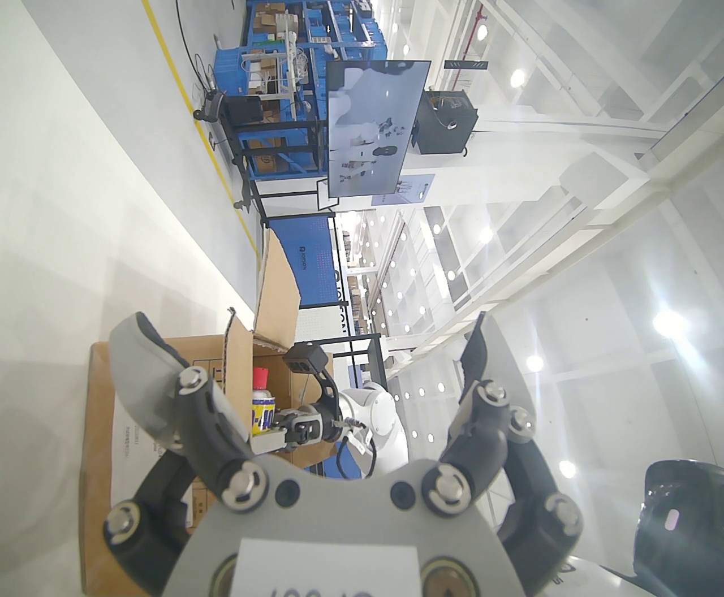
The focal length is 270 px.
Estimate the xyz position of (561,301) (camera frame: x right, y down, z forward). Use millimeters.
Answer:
(3536, -38, 4305)

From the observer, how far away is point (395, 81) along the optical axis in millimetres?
2100

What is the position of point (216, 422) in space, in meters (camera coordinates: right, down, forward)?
(-0.037, 0.034, 0.075)

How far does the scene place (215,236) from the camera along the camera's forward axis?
2246 mm

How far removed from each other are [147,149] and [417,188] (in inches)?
115.96

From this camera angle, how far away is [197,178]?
77.61 inches

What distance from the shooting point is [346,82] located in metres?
2.079

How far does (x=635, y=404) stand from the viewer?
3845mm

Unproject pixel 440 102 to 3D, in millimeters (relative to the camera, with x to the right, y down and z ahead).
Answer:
(1002, -2122, 2771)

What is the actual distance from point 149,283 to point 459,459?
1.315ft

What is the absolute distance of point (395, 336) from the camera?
254.14 inches

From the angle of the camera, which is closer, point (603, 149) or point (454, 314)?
point (603, 149)

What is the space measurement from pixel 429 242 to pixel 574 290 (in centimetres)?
260.8

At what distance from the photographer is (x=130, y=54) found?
1241 mm

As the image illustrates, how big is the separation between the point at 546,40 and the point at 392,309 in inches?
198.00

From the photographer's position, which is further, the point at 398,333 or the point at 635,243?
the point at 398,333

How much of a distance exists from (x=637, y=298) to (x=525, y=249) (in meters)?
1.827

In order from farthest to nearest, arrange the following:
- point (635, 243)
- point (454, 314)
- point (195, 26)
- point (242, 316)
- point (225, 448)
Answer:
1. point (454, 314)
2. point (635, 243)
3. point (195, 26)
4. point (242, 316)
5. point (225, 448)

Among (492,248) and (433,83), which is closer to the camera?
(433,83)

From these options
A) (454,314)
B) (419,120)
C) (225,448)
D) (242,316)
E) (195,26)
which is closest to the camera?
(225,448)

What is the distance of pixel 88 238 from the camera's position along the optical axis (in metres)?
0.250

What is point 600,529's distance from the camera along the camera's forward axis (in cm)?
383.3

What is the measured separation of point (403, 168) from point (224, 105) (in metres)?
1.963
